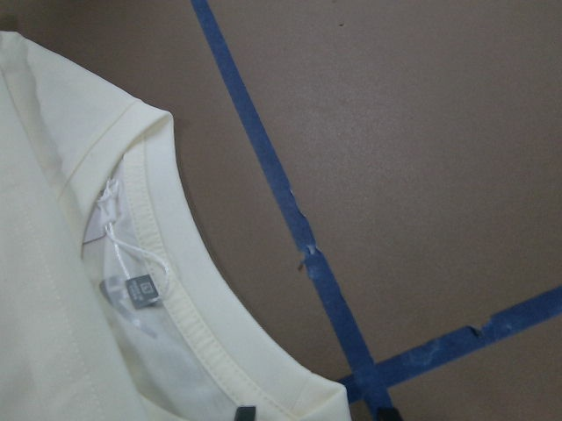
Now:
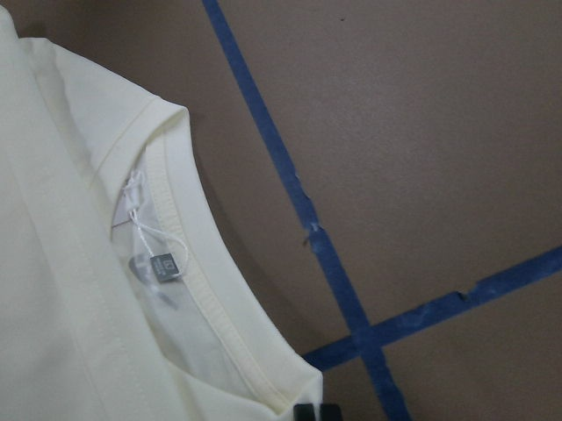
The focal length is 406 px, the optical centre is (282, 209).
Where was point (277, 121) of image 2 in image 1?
[270, 131]
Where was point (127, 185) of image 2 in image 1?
[102, 196]
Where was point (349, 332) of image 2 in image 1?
[351, 371]
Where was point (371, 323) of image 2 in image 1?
[376, 360]
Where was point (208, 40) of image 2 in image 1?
[197, 42]
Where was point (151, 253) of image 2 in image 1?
[127, 275]
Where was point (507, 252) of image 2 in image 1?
[522, 282]
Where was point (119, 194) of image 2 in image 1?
[93, 206]
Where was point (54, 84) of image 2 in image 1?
[25, 83]
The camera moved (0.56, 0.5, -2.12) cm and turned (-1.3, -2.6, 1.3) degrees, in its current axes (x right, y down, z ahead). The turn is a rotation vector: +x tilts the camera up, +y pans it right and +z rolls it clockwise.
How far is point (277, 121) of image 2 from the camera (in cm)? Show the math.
Same point in image 1: (270, 131)
Lens distortion: small
Corrected for the turn = (270, 131) rotated by (1.3, 2.6, -1.3) degrees = (287, 122)
Disparity in x = 287 − 277 = 10 px
Pixels from centre = 287 − 282 = 5 px
Depth = (focal length × move right − pixels from centre × move ahead) ÷ disparity = (406 × 0.56 − 5 × (-2.12)) ÷ 10 = (227.36 − (-10.6)) ÷ 10 = 237.96 ÷ 10 = 23.8 cm
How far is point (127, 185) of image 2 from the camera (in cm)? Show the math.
Same point in image 1: (102, 196)
Lens distortion: small
Corrected for the turn = (102, 196) rotated by (1.3, 2.6, -1.3) degrees = (123, 191)
Disparity in y = 191 − 185 = 6 px, too small to triangulate
Depth ≈ 23.5 cm
